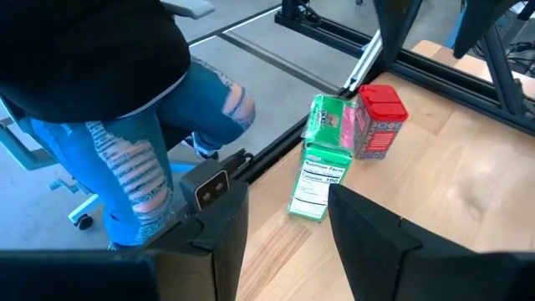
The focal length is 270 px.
Operator: how far ahead along the gripper direction is the small green cereal box at pixel column 321, row 167
Use a full sentence.
Robot: Counting only the direction the gripper points, the small green cereal box at pixel column 321, row 167 is ahead of the jaw tips by 122 mm.
Operator: In which direction and by how much should the end effector translate sideways to align with the small green cereal box at pixel column 321, row 167? Use a full sentence.
Robot: The left/right displacement of the small green cereal box at pixel column 321, row 167 relative to the tool tip is 38 mm to the right.
